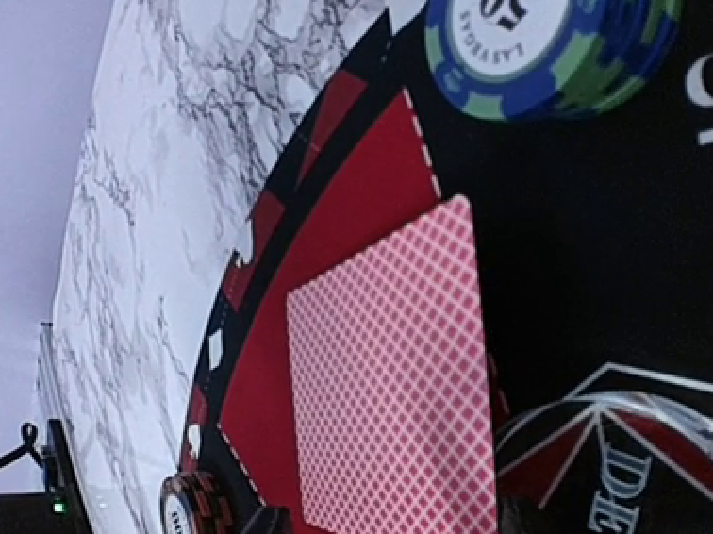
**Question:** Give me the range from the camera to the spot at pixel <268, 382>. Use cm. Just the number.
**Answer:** 18.9

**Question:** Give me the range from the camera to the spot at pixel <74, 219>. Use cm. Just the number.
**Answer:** 46.7

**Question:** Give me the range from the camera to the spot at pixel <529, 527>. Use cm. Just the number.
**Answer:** 8.6

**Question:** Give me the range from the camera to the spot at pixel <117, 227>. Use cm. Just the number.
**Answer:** 35.2

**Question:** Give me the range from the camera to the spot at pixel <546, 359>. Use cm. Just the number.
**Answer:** 10.9

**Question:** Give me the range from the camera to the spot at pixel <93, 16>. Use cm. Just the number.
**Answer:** 45.5

